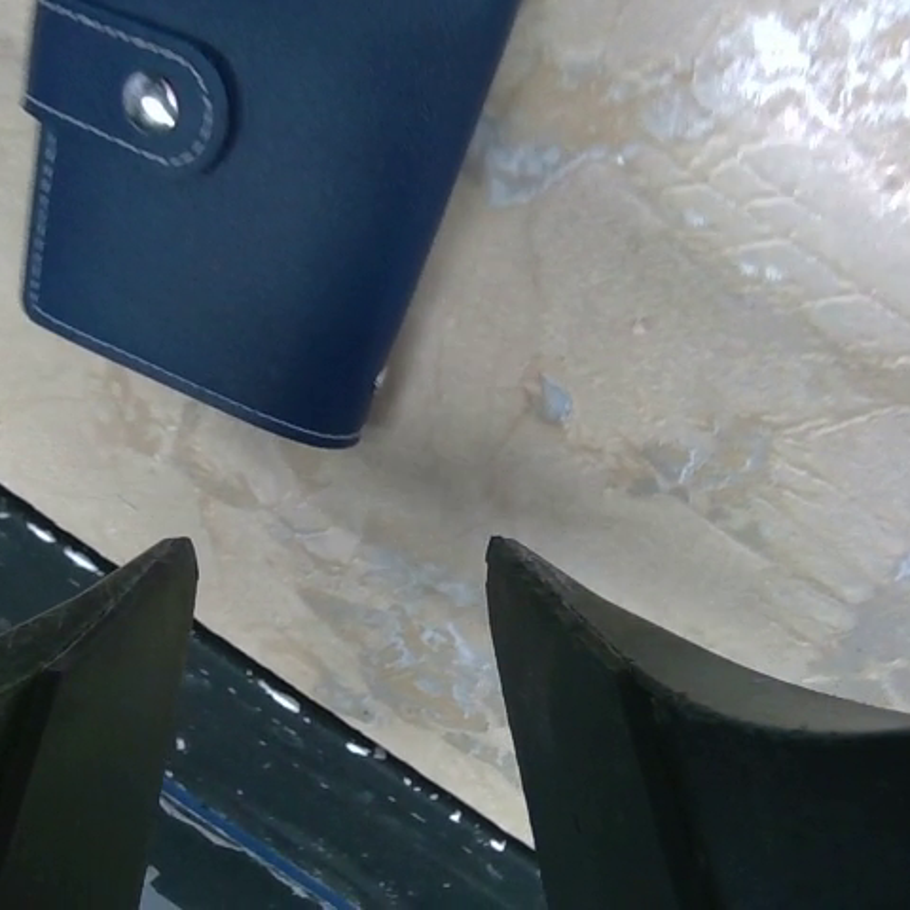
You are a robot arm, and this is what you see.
[INFO] L/R of the card holder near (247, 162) w.r.t. gripper: left
[INFO] distance camera to the card holder: 12.7 centimeters
